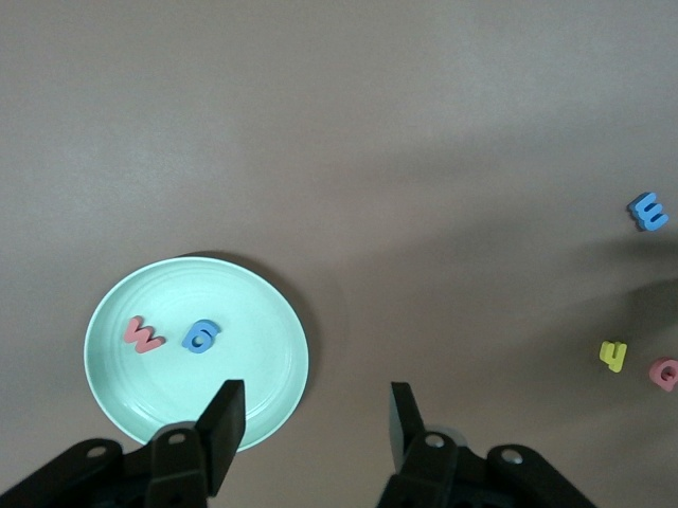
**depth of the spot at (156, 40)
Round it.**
Looks like 13 in.

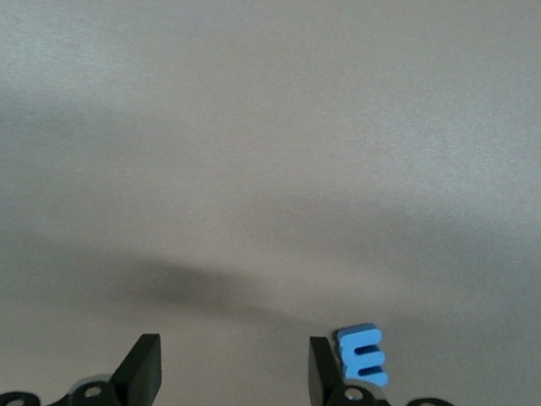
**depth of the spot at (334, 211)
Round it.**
Looks like 9 in.

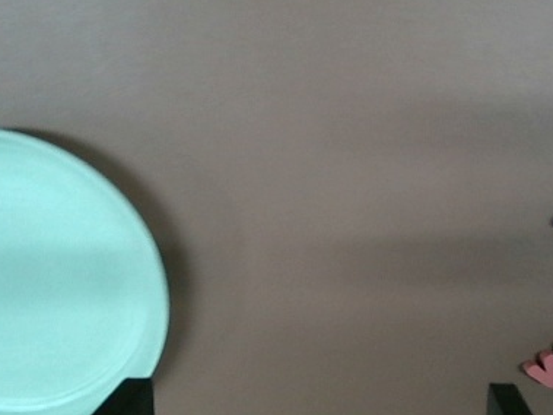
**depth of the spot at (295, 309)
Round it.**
Looks like 15 in.

